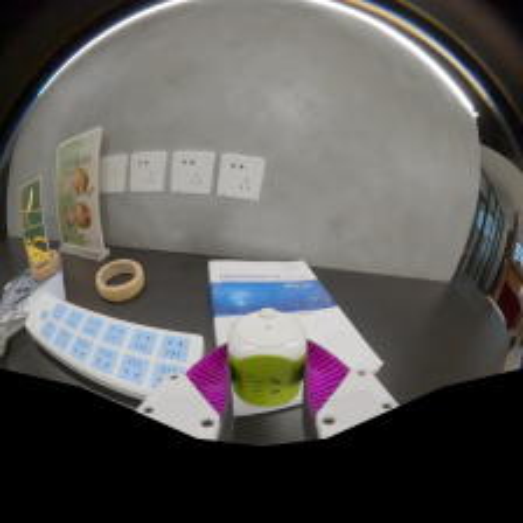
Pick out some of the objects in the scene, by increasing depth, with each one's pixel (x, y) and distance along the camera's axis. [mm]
1. beige tape roll: [129, 290]; 287 mm
2. white wall socket: [113, 169]; 330 mm
3. blue and white book: [236, 288]; 345 mm
4. white wall socket: [148, 169]; 349 mm
5. white wall socket: [192, 171]; 366 mm
6. white wall socket: [239, 176]; 381 mm

